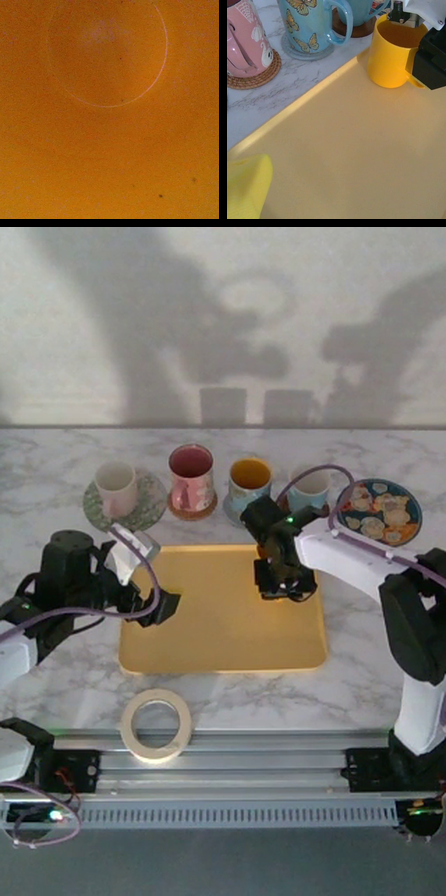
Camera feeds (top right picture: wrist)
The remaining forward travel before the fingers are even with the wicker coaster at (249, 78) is 214 millimetres.
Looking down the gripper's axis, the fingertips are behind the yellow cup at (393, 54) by 182 millimetres.
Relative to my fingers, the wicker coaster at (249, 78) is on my left.
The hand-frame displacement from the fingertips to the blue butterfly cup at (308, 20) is 86 millimetres to the left, 56 millimetres up and 240 millimetres forward.
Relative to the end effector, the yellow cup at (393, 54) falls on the right.
